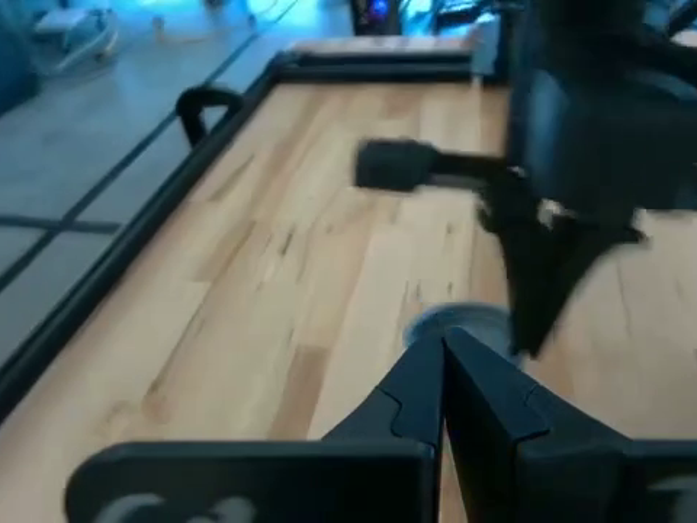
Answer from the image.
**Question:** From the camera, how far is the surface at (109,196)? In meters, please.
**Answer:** 2.144 m

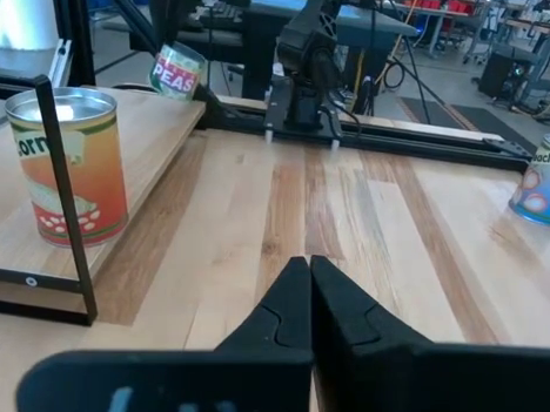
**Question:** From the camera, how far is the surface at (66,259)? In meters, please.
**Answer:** 0.265 m

